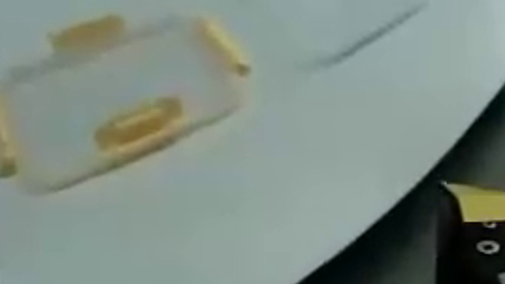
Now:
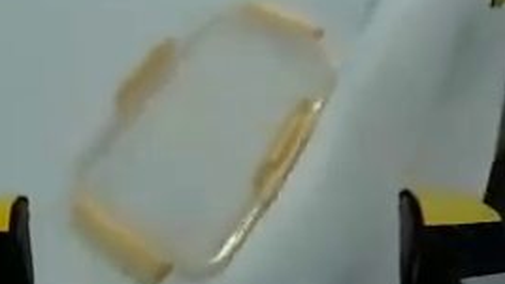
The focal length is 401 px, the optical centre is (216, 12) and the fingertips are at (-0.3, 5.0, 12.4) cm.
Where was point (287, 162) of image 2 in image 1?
[139, 144]
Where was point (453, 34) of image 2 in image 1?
[390, 121]
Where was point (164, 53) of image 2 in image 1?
[107, 26]
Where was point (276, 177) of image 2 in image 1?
[123, 150]
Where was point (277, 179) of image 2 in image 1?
[126, 153]
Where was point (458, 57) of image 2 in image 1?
[375, 142]
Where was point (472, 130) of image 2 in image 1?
[350, 205]
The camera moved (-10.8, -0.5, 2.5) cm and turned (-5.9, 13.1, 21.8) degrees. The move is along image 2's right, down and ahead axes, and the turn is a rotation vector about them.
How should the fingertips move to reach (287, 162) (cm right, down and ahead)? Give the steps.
Same point in image 1: (139, 144)
Lens distortion: significant, but it mostly cancels in the depth
Without the rotation = (139, 144) rotated by (5.9, -13.1, -21.8) degrees = (94, 143)
Parallax in x = 94 - 287 = -193 px
Pixels from centre = 94 - 216 = -122 px
Depth = (focal length × move right - pixels from centre × move ahead) / parallax = (401 × (-10.8) - (-122) × 2.5) / (-193) = (-4330.8 - (-305)) / (-193) = -4025.8 / (-193) = 20.9 cm
Right of the camera ≈ 3.9 cm
Down from the camera ≈ 8.3 cm
From the fingertips = (right, down, depth) - fingertips = (3.9, 8.3, 20.9) - (-0.3, 5.0, 12.4) = (4.2, 3.3, 8.5) cm
Between the fingers? no
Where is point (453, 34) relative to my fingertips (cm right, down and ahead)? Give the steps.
Same point in image 1: (390, 121)
Lens distortion: too large to triangulate
Depth by eye ≈ 27.7 cm
Right of the camera ≈ 18.7 cm
Down from the camera ≈ 1.8 cm
From the fingertips = (right, down, depth) - fingertips = (18.7, 1.8, 27.7) - (-0.3, 5.0, 12.4) = (19.0, -3.2, 15.3) cm
Between the fingers? no
